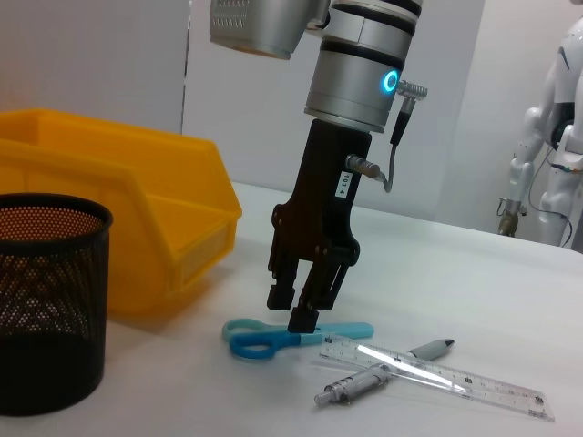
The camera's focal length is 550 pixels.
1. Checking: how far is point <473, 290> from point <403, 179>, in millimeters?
272 mm
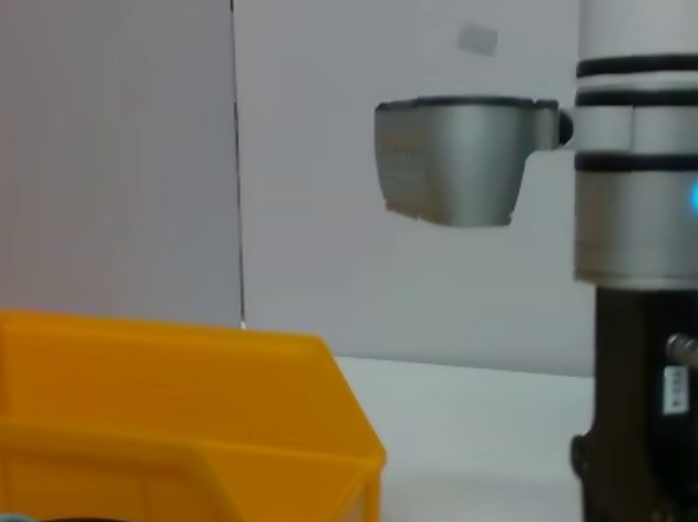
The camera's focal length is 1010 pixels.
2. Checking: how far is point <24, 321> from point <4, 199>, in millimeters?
68 mm
